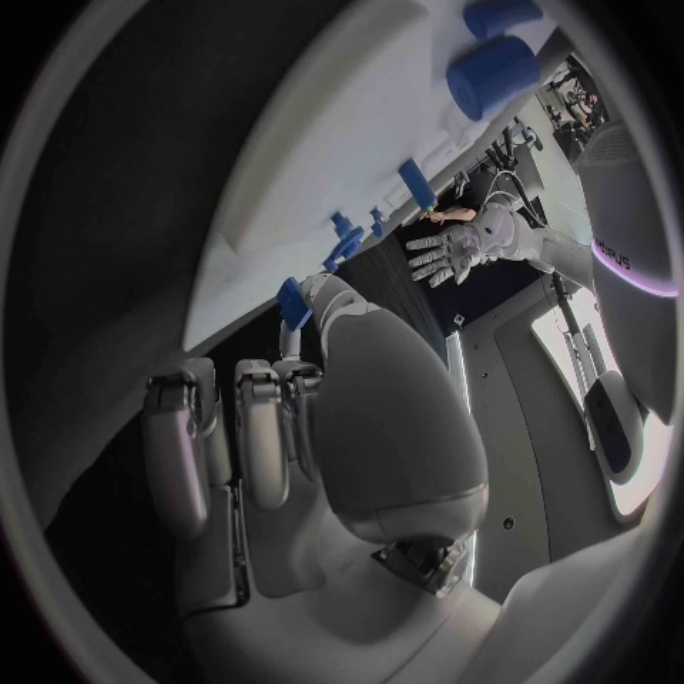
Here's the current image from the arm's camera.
Guess how far the point at (215,305) is from the lens. Measure in centimetres.
=> Approx. 13.0 centimetres.
closest to cam between the point at (251,305) and the point at (207,274)?
=> The point at (207,274).
Which is further off, the point at (490,438) or the point at (193,291)?
=> The point at (490,438).
Please report the distance between the lens and the point at (203,258). Measure in centimetres.
=> Approx. 8.4 centimetres.
Give an estimate of the distance between the point at (181,275) and the point at (207,274). Measure in centimetres.
=> Approx. 1.5 centimetres.
How far is the point at (251,305) to the point at (203,258) in centimetres?
=> Approx. 11.4 centimetres.
